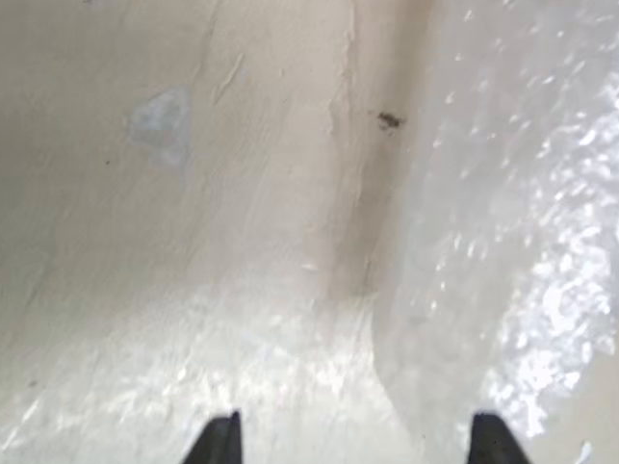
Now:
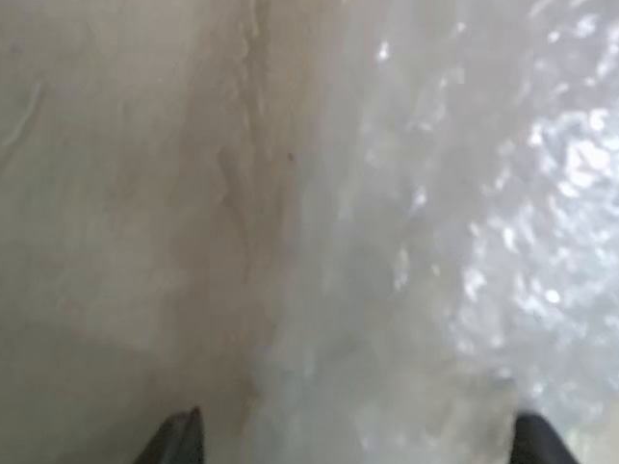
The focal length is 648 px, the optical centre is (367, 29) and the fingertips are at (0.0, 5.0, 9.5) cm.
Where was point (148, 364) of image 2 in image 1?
[288, 222]
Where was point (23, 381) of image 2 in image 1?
[222, 219]
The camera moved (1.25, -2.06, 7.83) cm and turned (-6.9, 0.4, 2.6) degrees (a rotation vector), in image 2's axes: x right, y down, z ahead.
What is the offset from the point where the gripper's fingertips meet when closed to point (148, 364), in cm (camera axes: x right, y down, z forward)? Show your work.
Same point in image 1: (288, 222)
Lens distortion: small
Without the rotation = (288, 222) rotated by (6.9, -0.4, -2.6) degrees = (293, 143)
Shift in y = 143 − 364 = -221 px
Pixels from centre = 143 − 29 = 114 px
Depth = (focal length × move down − pixels from centre × move ahead) / shift = (648 × (-2.06) − 114 × 7.83) / (-221) = (-1334.88 − 892.62) / (-221) = -2227.5 / (-221) = 10.1 cm
Right of the camera ≈ -3.4 cm
Down from the camera ≈ 4.8 cm
From the fingertips = (right, down, depth) − fingertips = (-3.4, 4.8, 10.1) − (0.0, 5.0, 9.5) = (-3.4, -0.2, 0.6) cm
Between the fingers? maybe
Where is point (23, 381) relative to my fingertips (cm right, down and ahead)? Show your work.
Same point in image 1: (222, 219)
Lens distortion: small
Without the rotation = (222, 219) rotated by (6.9, -0.4, -2.6) degrees = (228, 143)
Shift in y = 143 − 381 = -238 px
Pixels from centre = 143 − 29 = 114 px
Depth = (focal length × move down − pixels from centre × move ahead) / shift = (648 × (-2.06) − 114 × 7.83) / (-238) = (-1334.88 − 892.62) / (-238) = -2227.5 / (-238) = 9.4 cm
Right of the camera ≈ -4.9 cm
Down from the camera ≈ 4.8 cm
From the fingertips = (right, down, depth) − fingertips = (-4.9, 4.8, 9.4) − (0.0, 5.0, 9.5) = (-4.9, -0.2, -0.1) cm
Between the fingers? maybe
